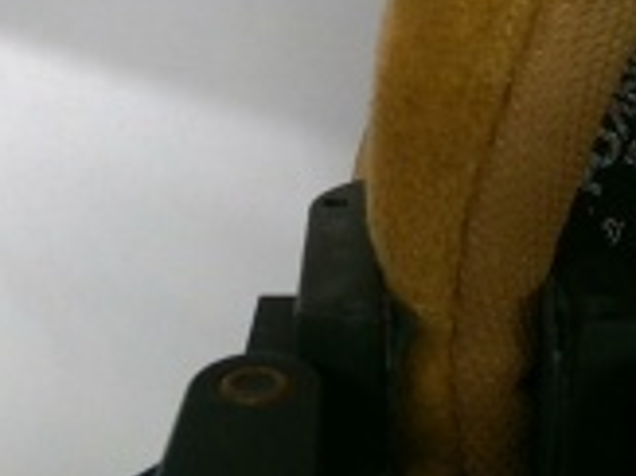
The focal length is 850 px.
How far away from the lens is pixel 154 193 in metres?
0.222

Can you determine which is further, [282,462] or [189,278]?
[189,278]

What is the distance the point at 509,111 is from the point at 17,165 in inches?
7.08

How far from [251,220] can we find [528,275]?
0.147 meters

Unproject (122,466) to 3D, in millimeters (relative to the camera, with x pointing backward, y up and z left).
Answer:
(-247, -65, 55)

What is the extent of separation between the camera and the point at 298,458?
0.064 metres

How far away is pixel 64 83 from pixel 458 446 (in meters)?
0.164

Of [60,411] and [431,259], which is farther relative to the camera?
[60,411]

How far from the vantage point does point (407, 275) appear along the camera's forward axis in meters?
0.081

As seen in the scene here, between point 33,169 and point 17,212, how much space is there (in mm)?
13

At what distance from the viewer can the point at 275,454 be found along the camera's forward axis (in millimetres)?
65

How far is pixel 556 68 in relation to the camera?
0.222ft

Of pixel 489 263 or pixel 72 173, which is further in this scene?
pixel 72 173

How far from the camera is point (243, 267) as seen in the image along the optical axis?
226mm

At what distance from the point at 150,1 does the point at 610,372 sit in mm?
164

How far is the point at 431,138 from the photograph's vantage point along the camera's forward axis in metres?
0.075

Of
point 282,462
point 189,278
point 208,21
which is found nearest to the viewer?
point 282,462

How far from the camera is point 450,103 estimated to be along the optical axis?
0.072 metres

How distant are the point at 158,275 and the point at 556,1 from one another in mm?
177

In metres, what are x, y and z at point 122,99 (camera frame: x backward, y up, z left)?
(-0.215, 0.035, 0.049)

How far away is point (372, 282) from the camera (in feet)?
0.278

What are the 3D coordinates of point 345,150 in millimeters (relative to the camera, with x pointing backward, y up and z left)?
(-214, 22, -7)

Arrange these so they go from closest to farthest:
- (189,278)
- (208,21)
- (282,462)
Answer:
1. (282,462)
2. (208,21)
3. (189,278)
